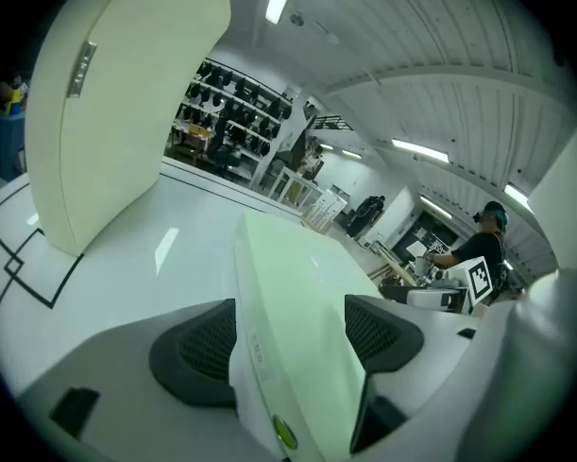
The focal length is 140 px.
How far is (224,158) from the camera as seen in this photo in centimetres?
212.8

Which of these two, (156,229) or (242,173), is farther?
(242,173)

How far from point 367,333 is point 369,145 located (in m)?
4.786

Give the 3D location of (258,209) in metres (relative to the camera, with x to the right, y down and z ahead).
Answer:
(-0.082, -0.059, 0.380)

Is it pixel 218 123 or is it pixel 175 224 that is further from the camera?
pixel 218 123

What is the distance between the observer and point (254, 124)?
7.509 feet

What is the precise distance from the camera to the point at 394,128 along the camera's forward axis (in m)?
2.297

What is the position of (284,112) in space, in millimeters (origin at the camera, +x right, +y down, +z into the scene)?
(-76, -2206, 2217)

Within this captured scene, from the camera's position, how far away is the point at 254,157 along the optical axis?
2622 millimetres

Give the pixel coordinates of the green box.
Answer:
(297, 276)

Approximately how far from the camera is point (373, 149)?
3.508m

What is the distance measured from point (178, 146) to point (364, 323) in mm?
2795

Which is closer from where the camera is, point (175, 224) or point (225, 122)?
point (175, 224)

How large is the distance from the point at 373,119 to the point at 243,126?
115.89 inches

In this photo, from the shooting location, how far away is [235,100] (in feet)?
6.151

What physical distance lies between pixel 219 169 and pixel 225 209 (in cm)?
259.7

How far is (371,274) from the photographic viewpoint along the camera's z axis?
4.857ft

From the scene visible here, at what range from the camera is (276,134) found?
2.420 meters
